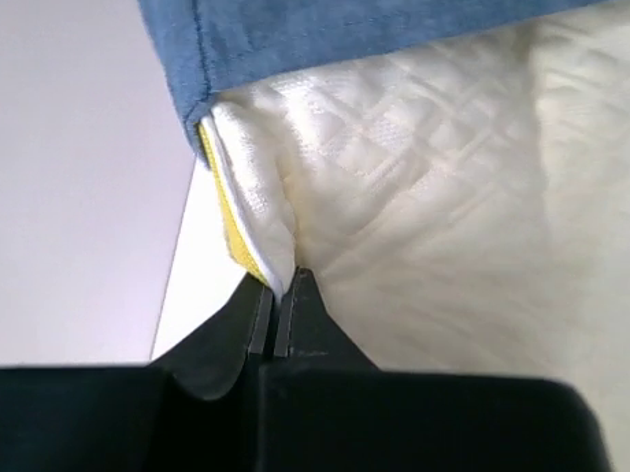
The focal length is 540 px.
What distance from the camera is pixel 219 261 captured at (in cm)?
58.5

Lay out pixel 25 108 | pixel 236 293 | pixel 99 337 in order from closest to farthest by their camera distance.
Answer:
pixel 236 293 < pixel 25 108 < pixel 99 337

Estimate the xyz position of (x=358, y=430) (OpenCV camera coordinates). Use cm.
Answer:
(0.3, 1.1, 3.2)

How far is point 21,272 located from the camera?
540 millimetres

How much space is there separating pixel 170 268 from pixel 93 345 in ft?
0.413

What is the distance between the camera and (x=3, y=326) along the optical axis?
0.550 metres

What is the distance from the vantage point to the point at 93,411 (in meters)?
0.033

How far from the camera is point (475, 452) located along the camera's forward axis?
32 mm

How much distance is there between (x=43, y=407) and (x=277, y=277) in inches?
3.69

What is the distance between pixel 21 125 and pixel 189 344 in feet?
1.589

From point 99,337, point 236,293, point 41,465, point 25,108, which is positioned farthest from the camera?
point 99,337

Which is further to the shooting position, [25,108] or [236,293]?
[25,108]

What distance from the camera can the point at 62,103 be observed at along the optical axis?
502 mm

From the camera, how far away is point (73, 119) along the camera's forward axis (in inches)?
20.31

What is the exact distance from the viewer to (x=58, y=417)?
32 millimetres

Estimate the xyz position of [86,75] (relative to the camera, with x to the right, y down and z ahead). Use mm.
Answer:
(-220, -155, 507)

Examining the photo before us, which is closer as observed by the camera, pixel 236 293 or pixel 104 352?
pixel 236 293

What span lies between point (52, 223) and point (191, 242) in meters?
0.151

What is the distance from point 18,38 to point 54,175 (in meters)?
0.132

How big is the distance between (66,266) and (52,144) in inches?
5.34

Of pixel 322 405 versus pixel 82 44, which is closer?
pixel 322 405

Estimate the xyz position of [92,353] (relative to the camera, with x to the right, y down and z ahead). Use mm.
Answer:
(-265, 140, 638)

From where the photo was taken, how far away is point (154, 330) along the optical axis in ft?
2.249
